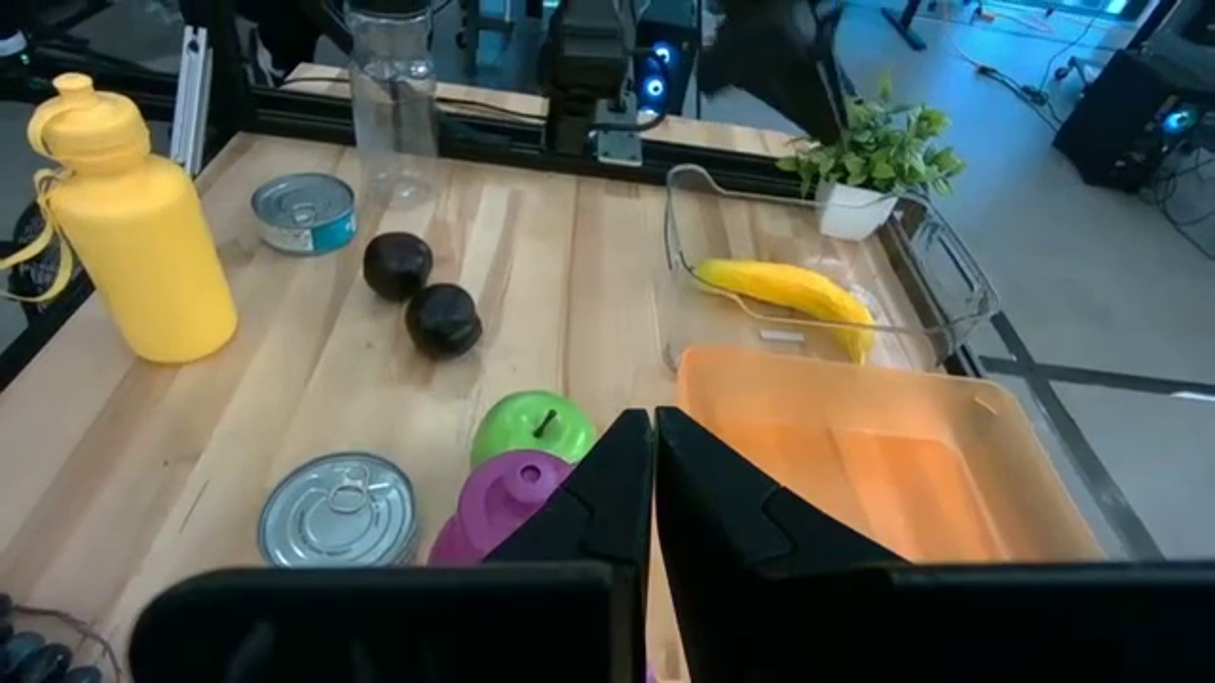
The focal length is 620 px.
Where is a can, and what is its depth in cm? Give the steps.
Location: (338, 518)
Edge pixels: (262, 509), (414, 509)
Apparent size = 414 - 262 = 152 px
Real size ≈ 8.4 cm
Depth = focal length × real size / apparent size = 620 × 8.4 / 152 = 34.3 cm
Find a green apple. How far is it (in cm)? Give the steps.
Location: (534, 420)
Edge pixels: (478, 430), (593, 426)
Apparent size = √((593 - 478)² + (430 - 426)²) = 115 px
Real size ≈ 7.0 cm
Depth = focal length × real size / apparent size = 620 × 7.0 / 115 = 37.7 cm
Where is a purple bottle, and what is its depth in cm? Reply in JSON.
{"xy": [507, 490], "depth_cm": 19.8}
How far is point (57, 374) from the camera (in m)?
0.424
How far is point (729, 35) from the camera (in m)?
0.346
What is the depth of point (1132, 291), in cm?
232.0
